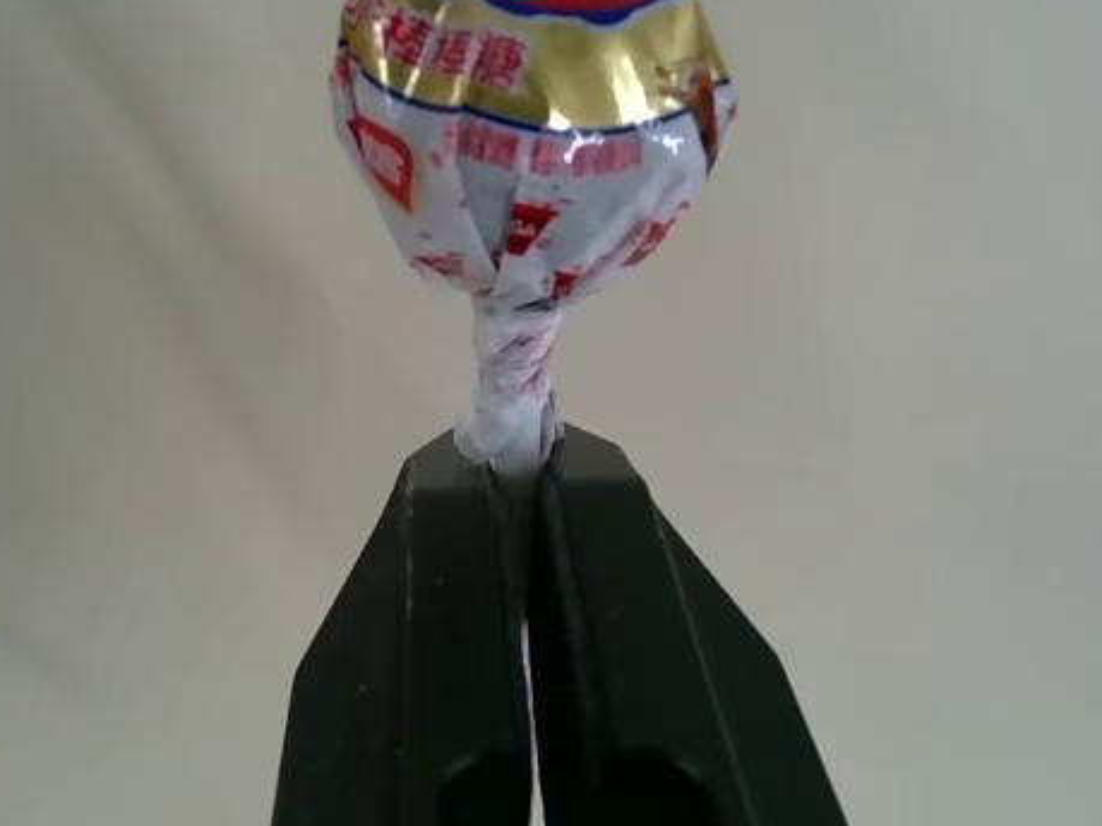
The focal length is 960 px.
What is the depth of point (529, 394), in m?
0.084
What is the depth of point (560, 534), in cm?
7.6
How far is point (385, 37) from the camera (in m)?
0.074
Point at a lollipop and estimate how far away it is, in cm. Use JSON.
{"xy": [531, 102], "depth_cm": 7.1}
